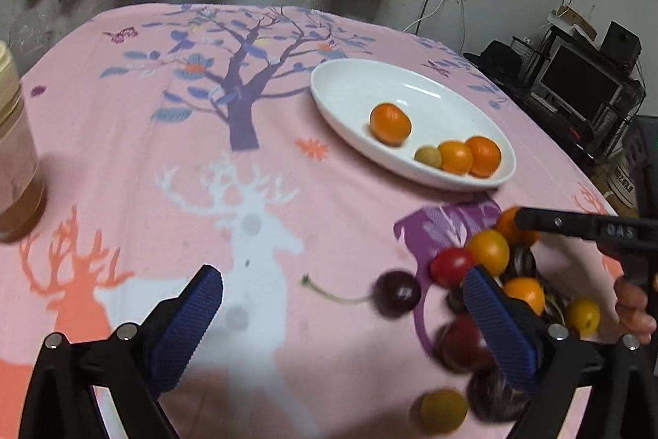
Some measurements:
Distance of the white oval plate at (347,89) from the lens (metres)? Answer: 0.366 metres
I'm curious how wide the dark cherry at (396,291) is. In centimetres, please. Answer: 2.9 centimetres
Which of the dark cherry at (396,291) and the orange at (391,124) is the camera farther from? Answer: The orange
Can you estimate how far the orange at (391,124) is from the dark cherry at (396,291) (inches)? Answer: 6.5 inches
